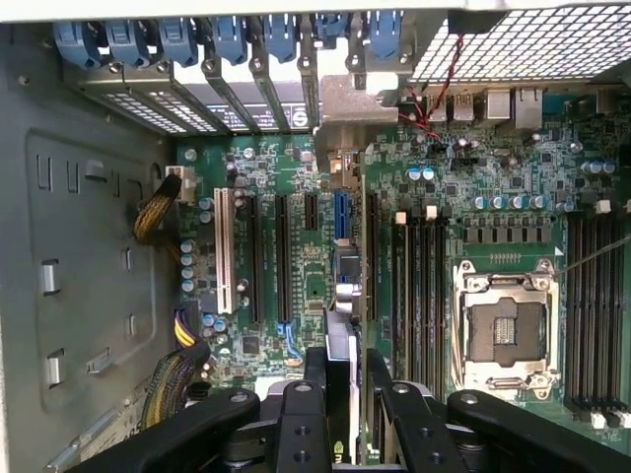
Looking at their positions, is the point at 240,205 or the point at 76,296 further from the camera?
the point at 240,205

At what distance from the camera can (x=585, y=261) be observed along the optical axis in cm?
26.9

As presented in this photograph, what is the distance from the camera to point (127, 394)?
218 mm

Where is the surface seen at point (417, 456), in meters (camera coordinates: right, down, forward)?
(0.020, 0.043, 0.077)

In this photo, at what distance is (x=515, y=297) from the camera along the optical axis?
0.886ft

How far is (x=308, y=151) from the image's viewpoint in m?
0.272

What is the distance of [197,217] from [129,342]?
0.094m

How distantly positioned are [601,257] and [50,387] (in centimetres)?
33.0

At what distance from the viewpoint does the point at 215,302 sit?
0.895ft

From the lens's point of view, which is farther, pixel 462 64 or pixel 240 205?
pixel 240 205

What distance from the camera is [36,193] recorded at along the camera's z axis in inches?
6.00

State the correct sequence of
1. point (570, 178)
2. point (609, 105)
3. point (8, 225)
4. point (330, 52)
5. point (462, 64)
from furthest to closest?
point (570, 178)
point (609, 105)
point (462, 64)
point (330, 52)
point (8, 225)

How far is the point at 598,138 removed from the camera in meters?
0.267

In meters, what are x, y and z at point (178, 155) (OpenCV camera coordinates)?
(-0.097, -0.060, 0.273)

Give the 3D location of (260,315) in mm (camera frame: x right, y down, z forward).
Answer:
(-39, 53, 277)

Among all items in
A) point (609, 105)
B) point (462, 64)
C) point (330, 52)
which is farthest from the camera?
point (609, 105)

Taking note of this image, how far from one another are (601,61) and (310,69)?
6.27 inches

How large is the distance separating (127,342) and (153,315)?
3.3 centimetres

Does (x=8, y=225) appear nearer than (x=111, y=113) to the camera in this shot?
Yes

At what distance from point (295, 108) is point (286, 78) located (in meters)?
0.049

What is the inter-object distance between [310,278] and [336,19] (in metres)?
0.170

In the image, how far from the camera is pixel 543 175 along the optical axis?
0.269 metres

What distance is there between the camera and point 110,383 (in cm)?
20.2
